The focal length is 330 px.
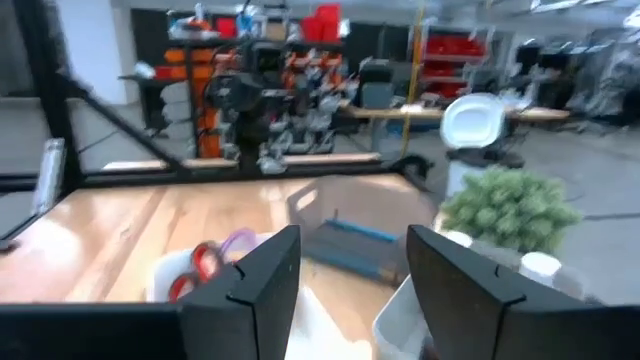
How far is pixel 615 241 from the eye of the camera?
7.198 feet

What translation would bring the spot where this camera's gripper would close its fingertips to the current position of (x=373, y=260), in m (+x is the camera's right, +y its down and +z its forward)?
(0.062, 0.093, 0.343)

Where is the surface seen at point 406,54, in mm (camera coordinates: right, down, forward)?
(1305, -1954, 4936)

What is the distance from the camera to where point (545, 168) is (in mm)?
3545

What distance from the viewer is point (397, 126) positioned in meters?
3.564

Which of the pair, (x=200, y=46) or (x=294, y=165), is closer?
(x=294, y=165)

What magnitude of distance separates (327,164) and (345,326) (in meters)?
0.518

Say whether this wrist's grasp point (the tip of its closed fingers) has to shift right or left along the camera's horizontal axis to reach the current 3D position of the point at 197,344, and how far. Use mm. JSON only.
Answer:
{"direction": "left", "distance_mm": 25}

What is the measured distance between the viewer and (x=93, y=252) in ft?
1.509

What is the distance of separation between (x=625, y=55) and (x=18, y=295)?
678.0 cm

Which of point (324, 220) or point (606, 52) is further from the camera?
point (606, 52)

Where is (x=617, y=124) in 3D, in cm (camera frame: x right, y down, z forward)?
(454.3, -87.1, 487.9)

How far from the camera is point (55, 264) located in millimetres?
433

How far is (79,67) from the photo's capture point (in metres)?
4.150

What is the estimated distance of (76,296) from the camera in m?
0.375

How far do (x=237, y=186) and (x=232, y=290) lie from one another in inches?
26.66

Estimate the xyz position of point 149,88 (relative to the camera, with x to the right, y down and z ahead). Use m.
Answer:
(-1.837, -0.987, 3.396)

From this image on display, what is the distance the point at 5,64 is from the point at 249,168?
5.728 meters

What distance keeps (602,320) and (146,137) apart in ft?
2.493

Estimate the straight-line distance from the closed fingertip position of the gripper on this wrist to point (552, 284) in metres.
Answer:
0.290

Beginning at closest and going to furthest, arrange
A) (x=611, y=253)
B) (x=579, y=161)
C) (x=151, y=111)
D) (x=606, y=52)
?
(x=611, y=253)
(x=151, y=111)
(x=579, y=161)
(x=606, y=52)

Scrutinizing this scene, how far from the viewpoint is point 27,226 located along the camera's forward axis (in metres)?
0.523

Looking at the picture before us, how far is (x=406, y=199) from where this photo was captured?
49.6 centimetres

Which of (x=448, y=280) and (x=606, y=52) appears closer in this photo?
(x=448, y=280)

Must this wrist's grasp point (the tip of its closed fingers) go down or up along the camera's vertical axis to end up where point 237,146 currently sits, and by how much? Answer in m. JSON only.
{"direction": "up", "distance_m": 0.097}

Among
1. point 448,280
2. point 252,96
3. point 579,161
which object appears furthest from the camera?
point 579,161

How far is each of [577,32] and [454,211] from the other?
627.6 centimetres
